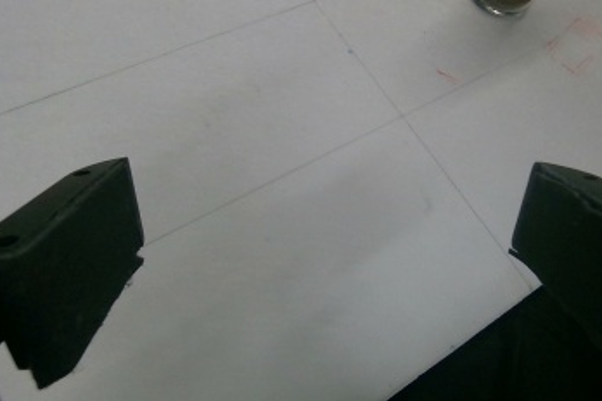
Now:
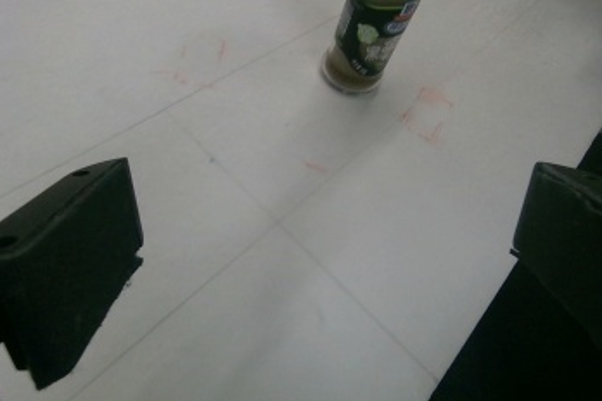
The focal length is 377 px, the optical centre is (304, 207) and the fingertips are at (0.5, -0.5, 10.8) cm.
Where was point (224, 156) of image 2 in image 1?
[361, 50]
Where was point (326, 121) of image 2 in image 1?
[464, 36]
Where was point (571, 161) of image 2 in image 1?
out of view
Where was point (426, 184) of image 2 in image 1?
[559, 112]
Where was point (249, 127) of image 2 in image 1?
[389, 28]
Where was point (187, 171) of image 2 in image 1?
[326, 57]
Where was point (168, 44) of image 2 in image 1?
out of view
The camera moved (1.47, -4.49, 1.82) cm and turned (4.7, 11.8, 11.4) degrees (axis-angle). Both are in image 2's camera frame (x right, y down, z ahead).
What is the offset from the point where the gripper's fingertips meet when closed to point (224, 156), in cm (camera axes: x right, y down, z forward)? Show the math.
Same point in image 1: (361, 50)
Lens distortion: small
Corrected for the turn = (361, 50) rotated by (-4.7, -11.8, -11.4) degrees = (255, 85)
Shift in y = 85 − 156 = -71 px
Pixels from centre = 85 − 207 = -122 px
Depth = (focal length × move down − pixels from centre × move ahead) / shift = (377 × (-4.49) − (-122) × 1.82) / (-71) = (-1692.73 − (-222.04)) / (-71) = -1470.69 / (-71) = 20.7 cm
Right of the camera = (x − centre x) × depth / focal length = (224 − 304) × 20.7 / 377 = -4.4 cm
Down from the camera = (y − centre y) × depth / focal length = (156 − 207) × 20.7 / 377 = -2.8 cm
Offset = (right, down, depth) − fingertips = (-4.4, -2.8, 20.7) − (0.5, -0.5, 10.8) = (-4.9, -2.3, 9.9) cm
Between the fingers? no
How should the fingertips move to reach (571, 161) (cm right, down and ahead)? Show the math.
Same point in image 1: out of view, so can't triangulate
Estimated depth ≈ 26.3 cm
Right of the camera ≈ 18.8 cm
Down from the camera ≈ -3.3 cm
Offset = (right, down, depth) − fingertips = (18.8, -3.3, 26.3) − (0.5, -0.5, 10.8) = (18.3, -2.8, 15.5) cm
Between the fingers? no
